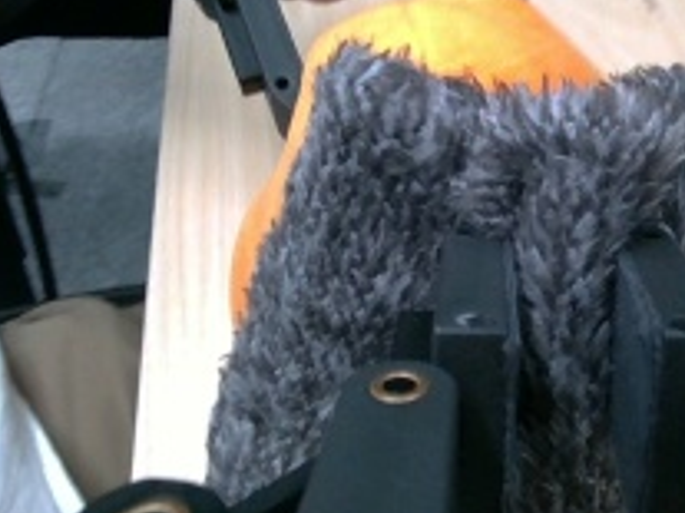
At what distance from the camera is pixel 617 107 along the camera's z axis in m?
0.082

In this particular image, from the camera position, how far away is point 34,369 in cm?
36.7

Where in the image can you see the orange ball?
[441,28]

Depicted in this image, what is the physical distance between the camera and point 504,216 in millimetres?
88

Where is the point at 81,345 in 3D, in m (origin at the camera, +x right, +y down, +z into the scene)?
(-0.121, 0.042, 0.373)

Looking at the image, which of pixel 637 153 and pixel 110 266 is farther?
pixel 110 266

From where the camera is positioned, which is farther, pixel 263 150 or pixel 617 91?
pixel 263 150

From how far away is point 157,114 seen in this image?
1495 mm

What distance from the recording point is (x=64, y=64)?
1667 millimetres

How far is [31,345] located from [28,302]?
22.5 centimetres

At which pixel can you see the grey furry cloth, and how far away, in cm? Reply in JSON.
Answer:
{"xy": [574, 220], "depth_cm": 8.3}

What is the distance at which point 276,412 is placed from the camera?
3.92 inches

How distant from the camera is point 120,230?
129.4 cm

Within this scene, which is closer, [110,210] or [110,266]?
[110,266]

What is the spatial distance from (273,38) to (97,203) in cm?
125.4

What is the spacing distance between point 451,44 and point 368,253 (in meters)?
0.053

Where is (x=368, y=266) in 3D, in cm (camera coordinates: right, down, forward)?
(0.4, 0.1, 9.3)

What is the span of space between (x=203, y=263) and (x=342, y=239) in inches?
8.12

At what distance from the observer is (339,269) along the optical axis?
9.3 cm
